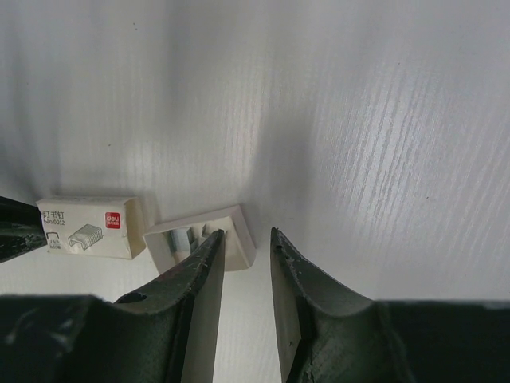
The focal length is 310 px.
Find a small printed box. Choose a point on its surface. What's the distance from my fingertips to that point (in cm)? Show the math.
Where the fingertips would meet: at (247, 236), depth ~ 14.9 cm
Small printed box: at (101, 227), depth ~ 16.4 cm
Ahead = object depth - fingertip depth = 16.4 - 14.9 = 1.5 cm
Right of the fingertips ~ -7.7 cm
Down from the fingertips ~ -0.3 cm
Distance = sqrt(ahead**2 + right**2 + down**2) = sqrt(1.5**2 + (-7.7)**2 + (-0.3)**2) = 7.9 cm
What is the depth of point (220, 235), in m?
0.135
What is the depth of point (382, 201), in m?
0.151
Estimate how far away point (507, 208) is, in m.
0.142
